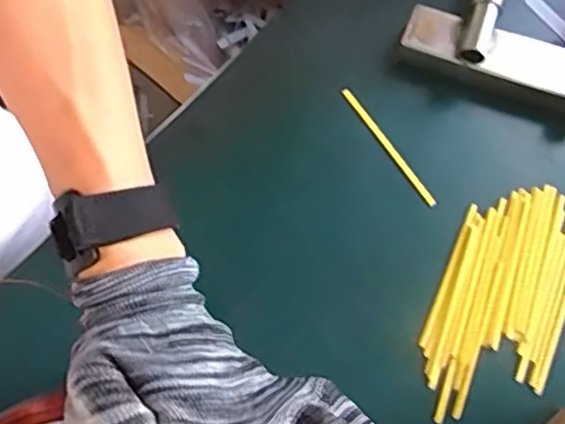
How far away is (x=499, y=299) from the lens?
1.487 feet

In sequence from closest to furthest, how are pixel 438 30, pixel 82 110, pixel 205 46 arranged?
pixel 82 110 < pixel 438 30 < pixel 205 46

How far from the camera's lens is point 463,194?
1.566 feet

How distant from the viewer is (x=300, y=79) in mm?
503

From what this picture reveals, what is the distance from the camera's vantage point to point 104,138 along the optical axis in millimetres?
292

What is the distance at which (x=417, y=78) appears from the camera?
0.508 metres

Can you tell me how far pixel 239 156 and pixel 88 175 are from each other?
0.651 feet

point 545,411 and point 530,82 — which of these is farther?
point 530,82

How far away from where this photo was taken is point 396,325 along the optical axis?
44.9cm

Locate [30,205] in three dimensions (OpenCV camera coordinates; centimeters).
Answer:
(-19.4, -0.5, 49.1)

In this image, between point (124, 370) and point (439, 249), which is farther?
point (439, 249)

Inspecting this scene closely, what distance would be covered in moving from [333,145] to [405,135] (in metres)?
0.053

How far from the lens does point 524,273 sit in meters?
0.458

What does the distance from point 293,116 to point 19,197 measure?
21.7 centimetres

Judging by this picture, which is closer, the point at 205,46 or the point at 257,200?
the point at 257,200

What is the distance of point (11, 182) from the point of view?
47.8 centimetres

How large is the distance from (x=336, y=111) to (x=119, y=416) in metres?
0.317

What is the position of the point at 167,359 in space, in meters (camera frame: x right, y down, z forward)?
(-0.046, 0.059, 0.258)

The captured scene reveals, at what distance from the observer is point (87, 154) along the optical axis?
28.6 centimetres

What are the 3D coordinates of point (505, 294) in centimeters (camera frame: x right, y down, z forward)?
(15.1, 5.6, 45.4)

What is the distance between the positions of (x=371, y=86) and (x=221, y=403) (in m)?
0.317

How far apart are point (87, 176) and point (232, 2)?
92.6 cm

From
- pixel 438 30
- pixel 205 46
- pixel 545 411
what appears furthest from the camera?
pixel 205 46
